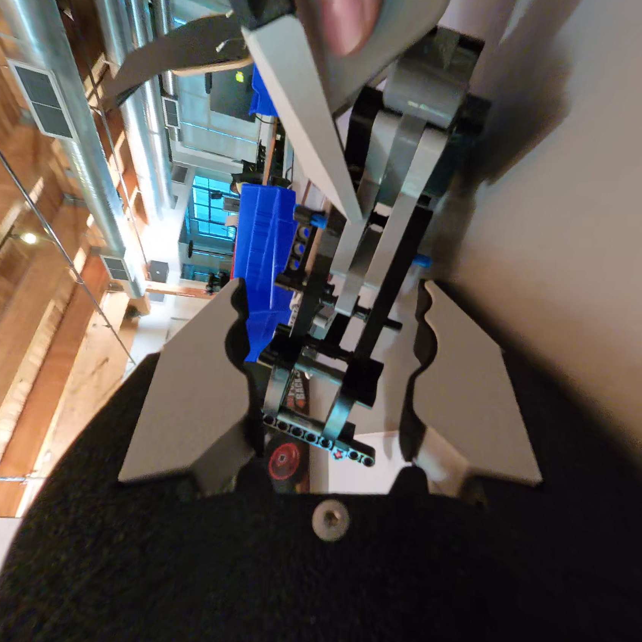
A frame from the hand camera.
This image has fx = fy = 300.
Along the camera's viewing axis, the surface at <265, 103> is 0.389 m out.
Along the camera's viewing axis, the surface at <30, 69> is 2.680 m out.
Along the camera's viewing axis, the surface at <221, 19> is 0.859 m out.
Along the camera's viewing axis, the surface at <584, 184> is 0.079 m out.
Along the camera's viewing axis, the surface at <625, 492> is 0.065 m out.
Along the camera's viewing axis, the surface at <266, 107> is 0.394 m out.
